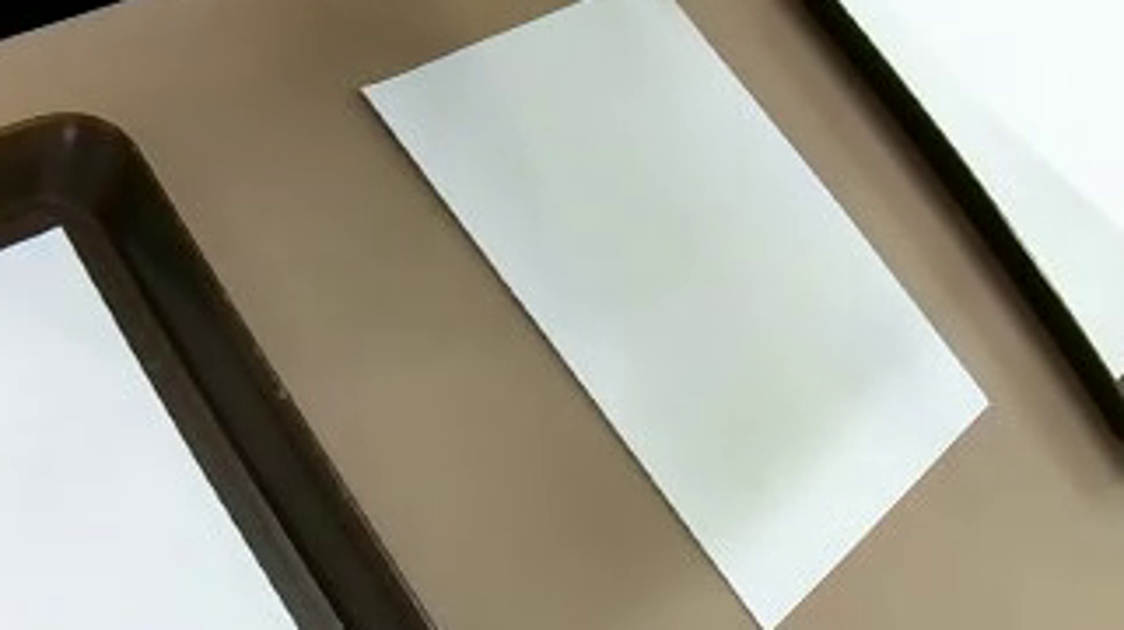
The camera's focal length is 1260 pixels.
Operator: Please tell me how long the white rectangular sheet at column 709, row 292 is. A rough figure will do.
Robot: approximately 29cm
